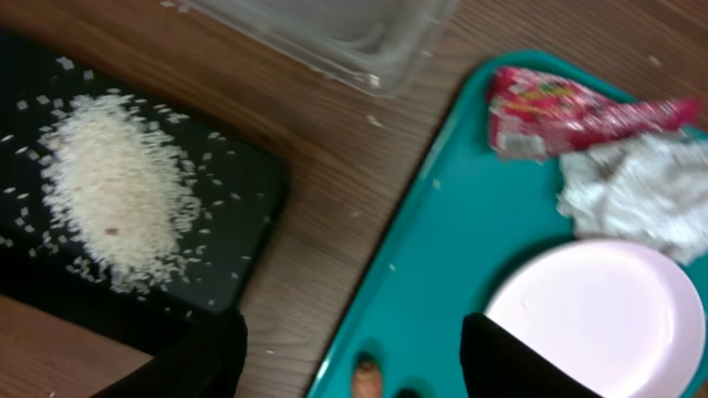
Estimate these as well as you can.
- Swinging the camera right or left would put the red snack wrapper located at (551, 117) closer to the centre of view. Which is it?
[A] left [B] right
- [B]
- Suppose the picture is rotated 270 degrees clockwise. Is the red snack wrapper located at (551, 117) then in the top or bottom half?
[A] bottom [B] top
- [B]
